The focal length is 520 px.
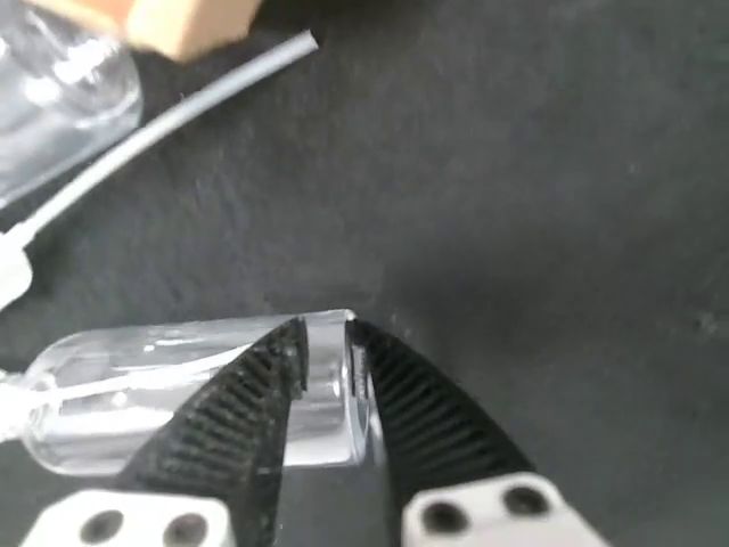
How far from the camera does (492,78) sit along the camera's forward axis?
125 mm

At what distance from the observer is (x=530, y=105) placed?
0.417 ft

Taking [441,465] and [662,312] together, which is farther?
[662,312]

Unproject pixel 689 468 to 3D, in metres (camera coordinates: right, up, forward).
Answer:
(0.115, -0.070, 0.179)

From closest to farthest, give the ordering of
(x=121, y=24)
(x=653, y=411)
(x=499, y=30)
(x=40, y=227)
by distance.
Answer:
(x=121, y=24) < (x=499, y=30) < (x=40, y=227) < (x=653, y=411)

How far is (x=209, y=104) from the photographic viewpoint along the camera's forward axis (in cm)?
12.8

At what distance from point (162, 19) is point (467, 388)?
13.5 cm

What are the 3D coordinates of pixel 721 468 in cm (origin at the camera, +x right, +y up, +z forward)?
(12.7, -7.0, 17.9)

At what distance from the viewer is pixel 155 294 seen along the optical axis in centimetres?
15.4

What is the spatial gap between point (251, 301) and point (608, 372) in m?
0.113

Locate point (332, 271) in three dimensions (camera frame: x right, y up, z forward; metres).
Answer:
(-0.008, -0.001, 0.149)

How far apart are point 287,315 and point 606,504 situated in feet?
0.447

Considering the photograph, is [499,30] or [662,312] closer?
[499,30]

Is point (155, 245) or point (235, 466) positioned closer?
point (235, 466)

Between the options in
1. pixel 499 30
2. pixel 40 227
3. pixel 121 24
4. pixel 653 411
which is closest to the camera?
pixel 121 24

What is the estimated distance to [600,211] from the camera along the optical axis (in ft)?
0.455

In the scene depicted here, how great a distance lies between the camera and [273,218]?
14.2 centimetres

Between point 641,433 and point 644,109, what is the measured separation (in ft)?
0.352

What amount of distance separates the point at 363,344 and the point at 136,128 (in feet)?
0.259

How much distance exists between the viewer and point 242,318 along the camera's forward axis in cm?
15.7

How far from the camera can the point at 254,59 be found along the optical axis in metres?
0.123

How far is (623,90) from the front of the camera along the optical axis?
12.5cm

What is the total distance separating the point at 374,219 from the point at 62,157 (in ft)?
0.270
